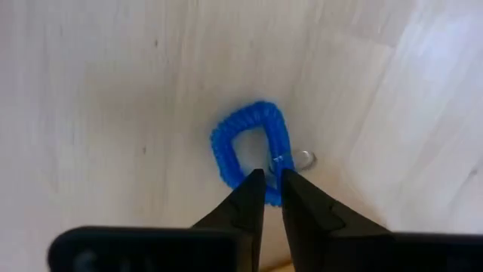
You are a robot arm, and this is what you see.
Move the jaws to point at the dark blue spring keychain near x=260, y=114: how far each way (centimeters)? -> 0.2 cm left, then 2.8 cm up
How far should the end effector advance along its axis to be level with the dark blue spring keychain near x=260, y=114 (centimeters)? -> 0.9 cm
